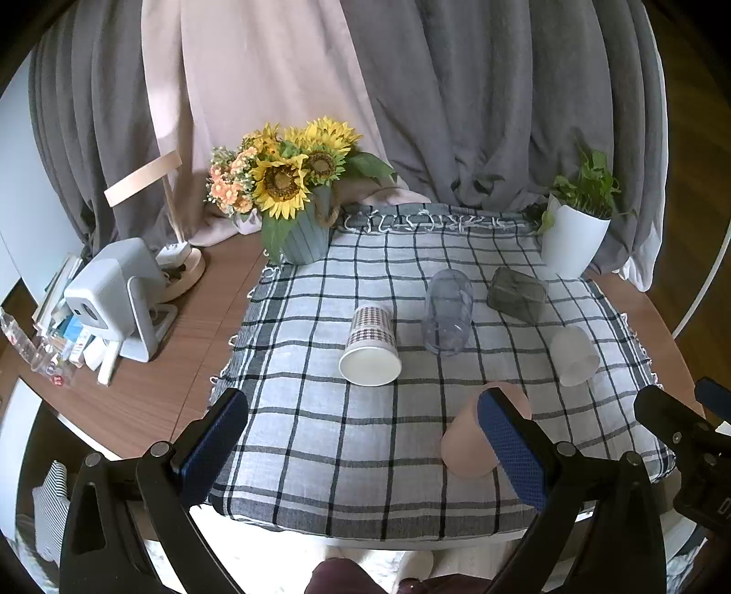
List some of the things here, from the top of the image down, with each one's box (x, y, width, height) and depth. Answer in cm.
sunflower bouquet: [206, 117, 189, 146]; 35.1 cm
green potted plant: [539, 147, 81, 132]; 37.1 cm
wooden desk lamp: [105, 150, 101, 153]; 55.3 cm
gray flower vase: [282, 186, 50, 79]; 50.9 cm
white plant pot: [541, 195, 69, 84]; 43.0 cm
clear plastic cup: [422, 269, 51, 87]; 33.5 cm
checkered paper cup: [339, 302, 63, 85]; 31.8 cm
white cup: [549, 326, 51, 61]; 27.7 cm
pink cup: [441, 382, 91, 96]; 22.9 cm

